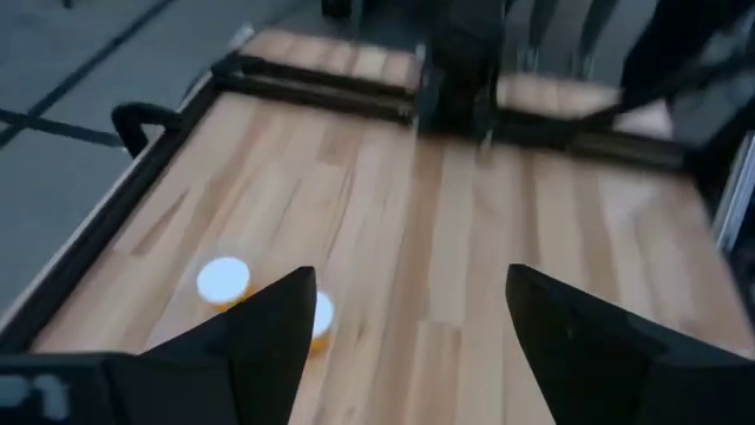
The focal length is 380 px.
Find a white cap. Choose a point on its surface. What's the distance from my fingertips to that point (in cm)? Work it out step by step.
Where the fingertips would meet: pixel (415, 282), depth: about 11.0 cm
White cap: pixel (224, 276), depth: about 33.7 cm
Ahead = object depth - fingertip depth = 33.7 - 11.0 = 22.7 cm
Right of the fingertips: about -14.7 cm
Down from the fingertips: about 3.5 cm
Straight-line distance = sqrt(ahead^2 + right^2 + down^2) = sqrt(22.7^2 + (-14.7)^2 + 3.5^2) = 27.3 cm
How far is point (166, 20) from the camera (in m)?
2.284
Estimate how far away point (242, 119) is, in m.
0.564
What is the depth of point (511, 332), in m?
0.399
